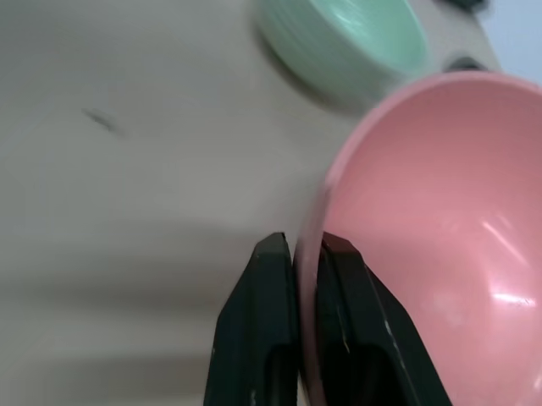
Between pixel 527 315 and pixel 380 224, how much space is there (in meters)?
0.081

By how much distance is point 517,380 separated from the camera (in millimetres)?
136

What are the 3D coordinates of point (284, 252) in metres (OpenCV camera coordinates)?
(0.004, 0.011, 0.073)

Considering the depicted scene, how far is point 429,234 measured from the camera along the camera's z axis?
13.5 cm

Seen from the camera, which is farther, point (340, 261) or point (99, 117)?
point (99, 117)

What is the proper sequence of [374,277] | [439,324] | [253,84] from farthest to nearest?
1. [253,84]
2. [439,324]
3. [374,277]

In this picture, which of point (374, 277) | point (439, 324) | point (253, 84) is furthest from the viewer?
point (253, 84)

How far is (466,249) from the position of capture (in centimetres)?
14.1

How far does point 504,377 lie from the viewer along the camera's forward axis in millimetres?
135

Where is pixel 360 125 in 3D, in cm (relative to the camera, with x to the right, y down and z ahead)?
(2.2, -1.8, 7.8)

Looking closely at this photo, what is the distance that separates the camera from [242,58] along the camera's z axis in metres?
0.216

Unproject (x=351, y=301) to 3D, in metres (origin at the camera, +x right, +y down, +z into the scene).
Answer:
(0.016, 0.019, 0.063)

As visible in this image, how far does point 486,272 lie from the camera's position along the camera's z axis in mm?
142

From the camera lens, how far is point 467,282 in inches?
5.49

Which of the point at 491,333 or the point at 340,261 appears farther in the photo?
the point at 491,333

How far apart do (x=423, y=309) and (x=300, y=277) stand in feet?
0.278

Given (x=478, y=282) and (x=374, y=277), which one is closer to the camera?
(x=374, y=277)

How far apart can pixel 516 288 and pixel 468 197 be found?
1.81 inches

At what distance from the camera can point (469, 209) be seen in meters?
0.139

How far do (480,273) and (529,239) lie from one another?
0.025 metres

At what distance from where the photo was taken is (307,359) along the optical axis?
0.066 meters

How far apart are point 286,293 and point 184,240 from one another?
3.69 inches
